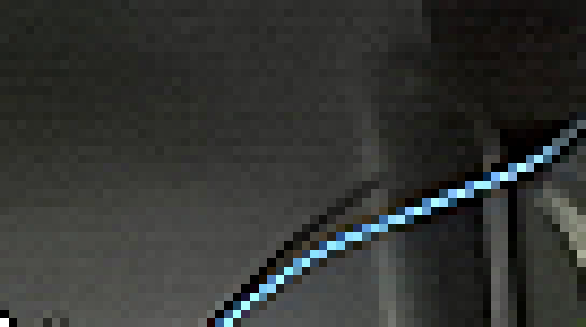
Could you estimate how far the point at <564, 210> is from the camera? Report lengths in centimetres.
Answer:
30.4 cm
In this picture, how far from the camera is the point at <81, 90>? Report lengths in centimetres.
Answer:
33.2 cm
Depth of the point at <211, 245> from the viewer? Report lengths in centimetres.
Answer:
33.6 cm
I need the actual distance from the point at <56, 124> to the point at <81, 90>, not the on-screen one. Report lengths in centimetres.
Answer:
1.8 cm
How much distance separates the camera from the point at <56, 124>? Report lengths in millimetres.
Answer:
329 mm
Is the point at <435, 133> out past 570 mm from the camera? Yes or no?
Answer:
no
